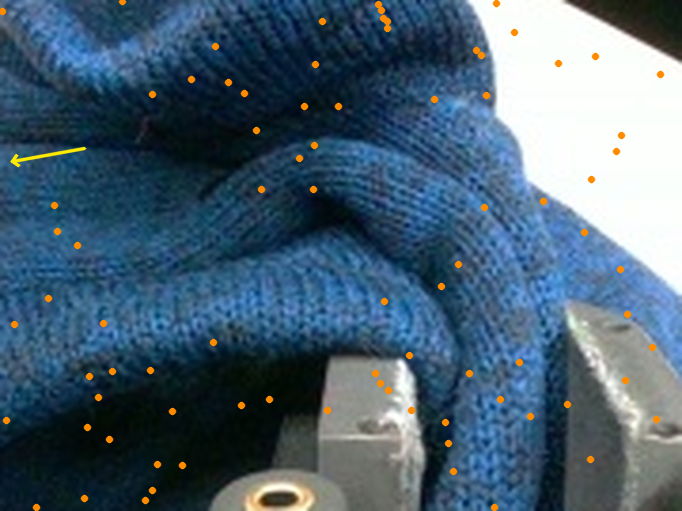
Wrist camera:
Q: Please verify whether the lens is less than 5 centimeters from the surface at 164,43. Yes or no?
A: no
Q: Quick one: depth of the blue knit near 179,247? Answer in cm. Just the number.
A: 10.0
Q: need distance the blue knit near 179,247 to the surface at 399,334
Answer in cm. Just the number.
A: 2.9
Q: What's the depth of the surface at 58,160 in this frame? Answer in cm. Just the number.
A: 11.0
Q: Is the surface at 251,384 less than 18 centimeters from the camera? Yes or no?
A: yes
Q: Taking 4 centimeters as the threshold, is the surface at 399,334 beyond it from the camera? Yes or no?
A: yes
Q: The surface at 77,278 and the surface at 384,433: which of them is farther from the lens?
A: surface at 77,278
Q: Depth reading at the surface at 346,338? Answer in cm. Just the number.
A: 9.1
